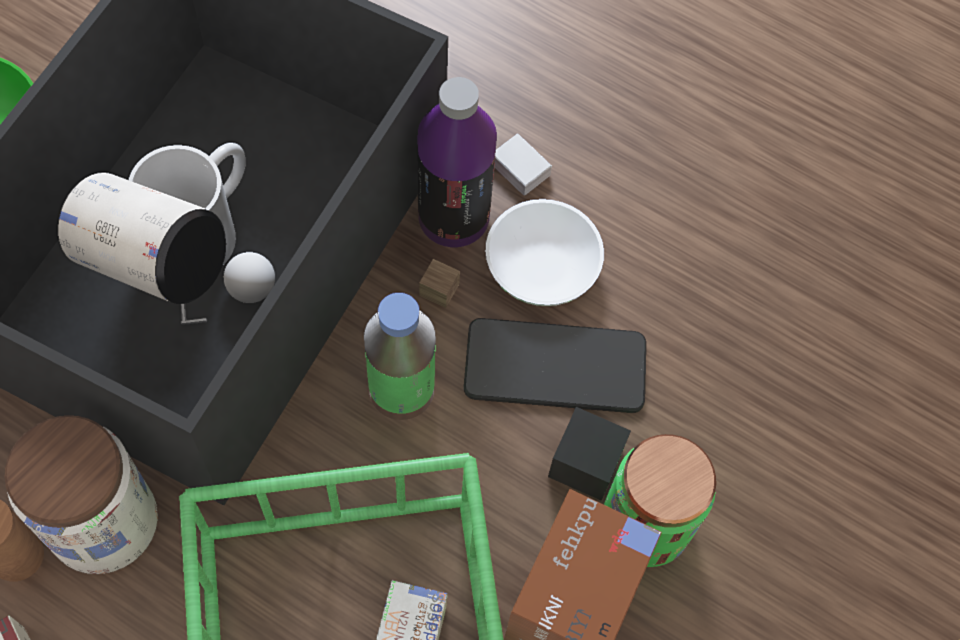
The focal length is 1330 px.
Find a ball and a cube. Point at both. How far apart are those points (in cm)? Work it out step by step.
Ball: at (249, 277), depth ≈ 110.8 cm
Cube: at (439, 283), depth ≈ 113.2 cm
Difference across the image ≈ 15.7 cm
Depth difference = 113.2 − 110.8 = 2.4 cm
Distance = √(difference across the image² + depth difference²) = √(15.7² + 2.4²) = 15.9 cm
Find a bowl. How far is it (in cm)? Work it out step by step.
Position in the image: (544, 252)
Edge pixels: (486, 253), (603, 253)
Size in the image = 603 − 486 = 117 px
Actual size ≈ 10.1 cm
Distance from the camera = focal length × actual size / size in the image = 1330 × 10.1 / 117 = 114.8 cm
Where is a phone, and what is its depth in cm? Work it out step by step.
Position in the image: (555, 365)
Edge pixels: (466, 357), (645, 373)
Size in the image = √((645 − 466)² + (373 − 357)²) = 180 px
Actual size ≈ 15.2 cm
Distance from the camera = focal length × actual size / size in the image = 1330 × 15.2 / 180 = 112.3 cm
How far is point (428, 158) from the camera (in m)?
1.060
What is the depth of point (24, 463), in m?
0.937
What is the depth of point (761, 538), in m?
1.075
